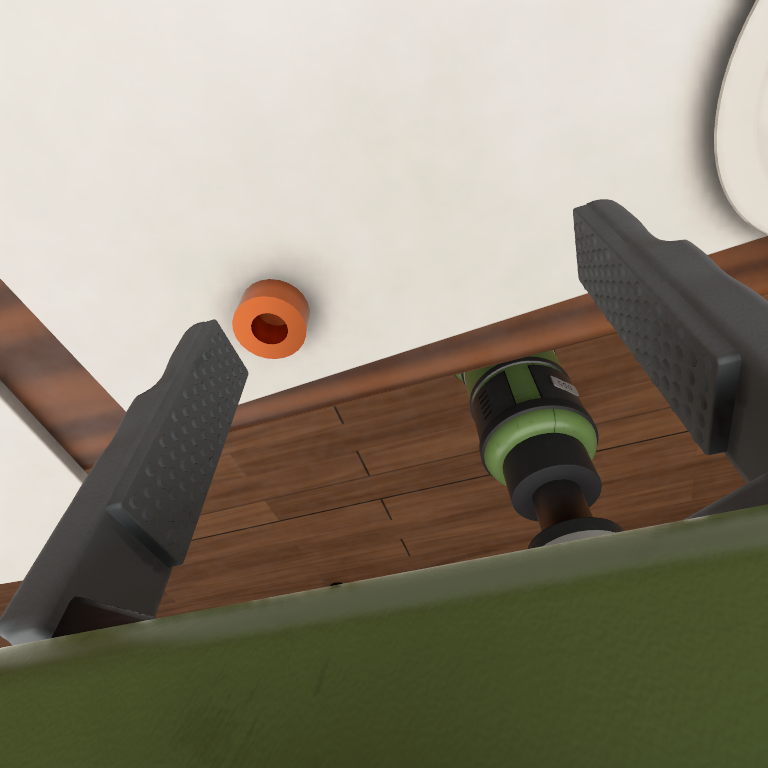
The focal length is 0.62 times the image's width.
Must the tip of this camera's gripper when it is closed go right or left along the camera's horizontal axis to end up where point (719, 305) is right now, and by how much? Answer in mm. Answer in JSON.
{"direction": "right", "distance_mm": 53}

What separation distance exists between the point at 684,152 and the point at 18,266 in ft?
1.244

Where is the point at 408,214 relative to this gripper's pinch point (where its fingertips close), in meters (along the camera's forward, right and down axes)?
(0.130, 0.011, -0.070)

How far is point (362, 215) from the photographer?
0.274 m

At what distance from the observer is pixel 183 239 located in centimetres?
28.1

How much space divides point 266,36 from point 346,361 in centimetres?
18.4

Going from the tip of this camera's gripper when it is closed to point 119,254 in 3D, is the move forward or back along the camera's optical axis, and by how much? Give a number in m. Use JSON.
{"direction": "forward", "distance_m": 0.141}

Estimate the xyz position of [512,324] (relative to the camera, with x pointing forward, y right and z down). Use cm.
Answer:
(33.4, 8.8, -4.1)

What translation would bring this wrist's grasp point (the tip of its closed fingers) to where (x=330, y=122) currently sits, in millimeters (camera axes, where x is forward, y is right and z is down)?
(101, -29, -106)

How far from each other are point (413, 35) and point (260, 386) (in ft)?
0.746

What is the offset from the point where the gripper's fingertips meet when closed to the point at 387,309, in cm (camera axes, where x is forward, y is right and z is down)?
(16.8, 0.0, -2.3)

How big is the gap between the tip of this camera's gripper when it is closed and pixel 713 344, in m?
0.086

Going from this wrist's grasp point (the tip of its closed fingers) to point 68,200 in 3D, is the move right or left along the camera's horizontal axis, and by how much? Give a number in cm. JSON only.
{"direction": "left", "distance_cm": 17.4}

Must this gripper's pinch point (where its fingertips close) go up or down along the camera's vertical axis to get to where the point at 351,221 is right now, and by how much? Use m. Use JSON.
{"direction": "up", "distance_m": 0.067}

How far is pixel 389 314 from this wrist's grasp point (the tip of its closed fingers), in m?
0.171

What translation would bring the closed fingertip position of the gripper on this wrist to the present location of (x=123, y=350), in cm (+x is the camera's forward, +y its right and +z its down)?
(18.3, -17.7, 0.2)

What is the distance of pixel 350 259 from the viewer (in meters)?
0.290

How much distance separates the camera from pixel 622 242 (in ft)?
0.352

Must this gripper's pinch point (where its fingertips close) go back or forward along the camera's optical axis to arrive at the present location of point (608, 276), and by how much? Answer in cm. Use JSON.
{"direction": "back", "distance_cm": 3.2}

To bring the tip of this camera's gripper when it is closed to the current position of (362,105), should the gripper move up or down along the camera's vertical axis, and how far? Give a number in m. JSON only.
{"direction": "up", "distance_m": 0.112}
